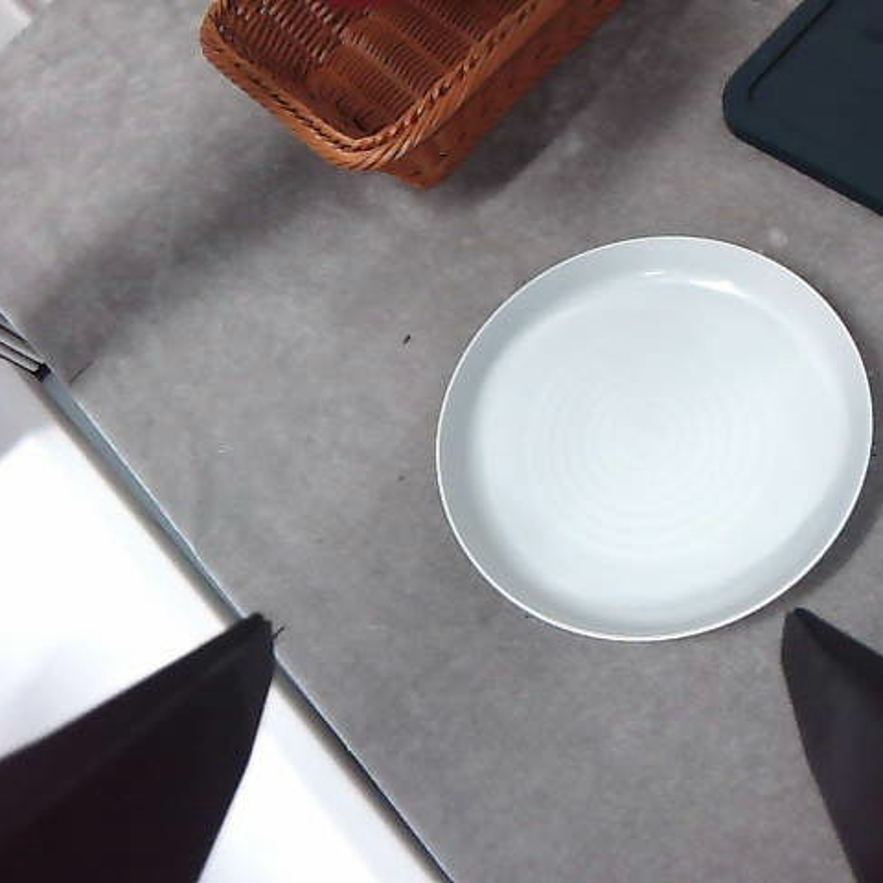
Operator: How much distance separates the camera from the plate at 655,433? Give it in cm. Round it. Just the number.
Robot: 37
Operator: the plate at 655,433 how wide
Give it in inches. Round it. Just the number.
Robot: 7
